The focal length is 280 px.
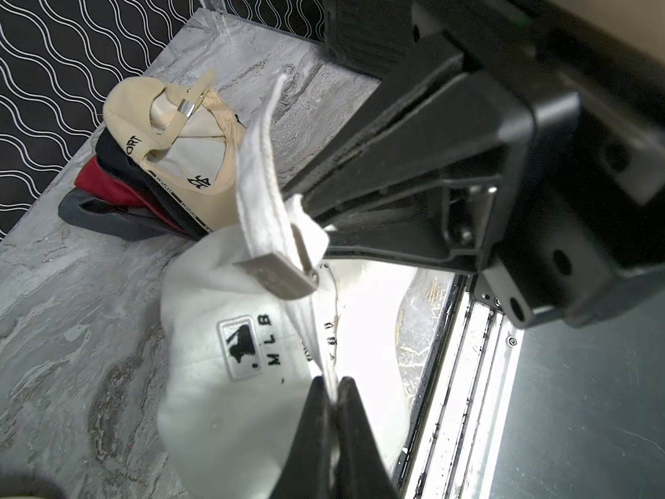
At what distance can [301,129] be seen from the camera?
0.498 m

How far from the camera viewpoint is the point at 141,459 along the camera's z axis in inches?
14.62

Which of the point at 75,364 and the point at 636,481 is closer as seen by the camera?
the point at 636,481

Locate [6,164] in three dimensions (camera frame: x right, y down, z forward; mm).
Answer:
(-538, -131, 462)

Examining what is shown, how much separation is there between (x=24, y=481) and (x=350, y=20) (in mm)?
761

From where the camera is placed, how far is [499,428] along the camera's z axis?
35.5 cm

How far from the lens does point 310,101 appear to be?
51.6cm

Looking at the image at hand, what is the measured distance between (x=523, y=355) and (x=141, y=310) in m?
0.542

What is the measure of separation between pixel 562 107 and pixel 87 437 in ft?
1.825

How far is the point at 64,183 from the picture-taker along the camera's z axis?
498 millimetres

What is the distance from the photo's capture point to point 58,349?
0.415 m

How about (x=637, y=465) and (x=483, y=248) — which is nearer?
(x=483, y=248)

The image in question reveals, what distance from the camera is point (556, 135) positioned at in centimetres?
6.3

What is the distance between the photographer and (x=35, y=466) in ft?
1.235

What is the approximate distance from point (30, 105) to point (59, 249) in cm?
23.0

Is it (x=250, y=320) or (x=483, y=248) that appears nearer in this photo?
(x=483, y=248)

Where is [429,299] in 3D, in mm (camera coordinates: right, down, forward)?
(142, 66, 405)
